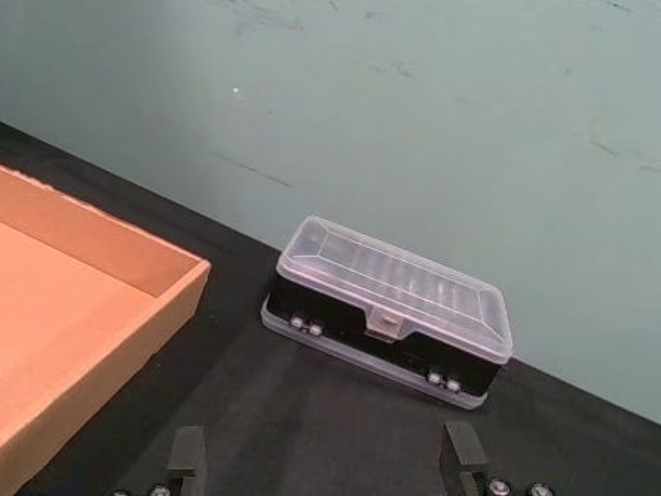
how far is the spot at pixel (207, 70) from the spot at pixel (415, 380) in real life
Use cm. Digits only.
50.7
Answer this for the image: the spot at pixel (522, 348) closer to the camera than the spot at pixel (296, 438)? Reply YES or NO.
NO.
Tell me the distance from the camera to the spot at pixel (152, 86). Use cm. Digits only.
75.3
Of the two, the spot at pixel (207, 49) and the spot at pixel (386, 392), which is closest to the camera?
spot at pixel (386, 392)
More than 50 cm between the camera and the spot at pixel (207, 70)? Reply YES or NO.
YES.
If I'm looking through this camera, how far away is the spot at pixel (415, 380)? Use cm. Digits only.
38.2
